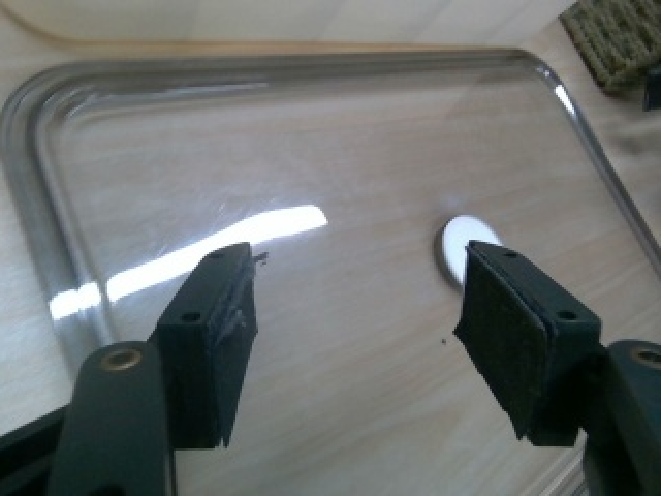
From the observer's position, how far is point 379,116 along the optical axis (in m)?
0.198

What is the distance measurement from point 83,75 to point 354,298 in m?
0.115

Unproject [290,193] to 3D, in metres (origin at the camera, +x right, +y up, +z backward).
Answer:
(-0.015, 0.020, -0.162)

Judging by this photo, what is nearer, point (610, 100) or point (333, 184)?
point (333, 184)

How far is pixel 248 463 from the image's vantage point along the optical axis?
124mm

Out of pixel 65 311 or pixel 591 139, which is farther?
pixel 591 139

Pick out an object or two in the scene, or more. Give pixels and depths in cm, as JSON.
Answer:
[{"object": "knob", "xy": [453, 246], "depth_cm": 18.7}]

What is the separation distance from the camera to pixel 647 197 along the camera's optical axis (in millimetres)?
296

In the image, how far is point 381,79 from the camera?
0.681ft

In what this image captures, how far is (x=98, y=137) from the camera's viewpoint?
13.5cm

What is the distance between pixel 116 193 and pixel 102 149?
15 mm

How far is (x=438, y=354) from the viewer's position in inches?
6.63

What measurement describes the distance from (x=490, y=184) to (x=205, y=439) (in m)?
0.188

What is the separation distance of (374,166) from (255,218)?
0.061 metres

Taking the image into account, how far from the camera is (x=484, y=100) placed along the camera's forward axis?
0.243 meters

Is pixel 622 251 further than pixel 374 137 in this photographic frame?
Yes

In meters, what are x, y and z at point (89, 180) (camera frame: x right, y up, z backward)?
(-0.071, 0.020, -0.129)

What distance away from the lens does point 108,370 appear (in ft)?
0.201
